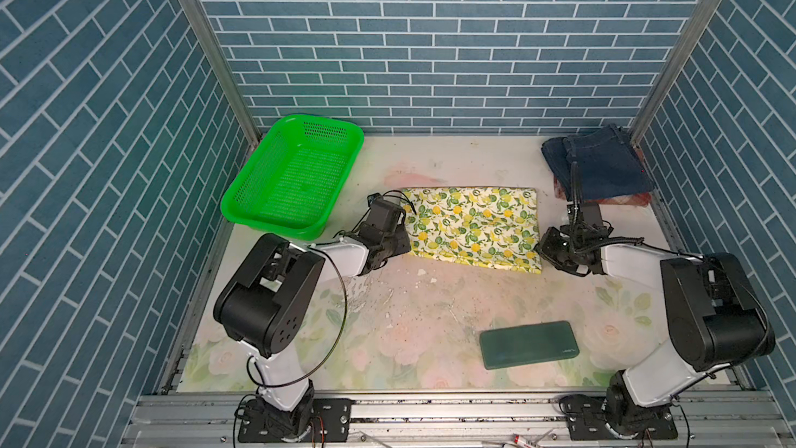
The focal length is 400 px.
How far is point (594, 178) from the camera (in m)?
1.05
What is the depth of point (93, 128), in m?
0.67
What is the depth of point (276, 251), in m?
0.55
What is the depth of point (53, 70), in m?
0.60
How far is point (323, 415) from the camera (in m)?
0.75
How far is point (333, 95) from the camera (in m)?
1.17
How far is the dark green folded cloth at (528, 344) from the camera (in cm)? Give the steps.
Edges: (480, 351), (575, 338)
Real size ≈ 20.3 cm
Size in pixels = √((575 - 480)² + (351 - 338)²) = 96 px
Depth = focal length · real size / size in pixels = 400 · 20.3 / 96 = 84.6 cm
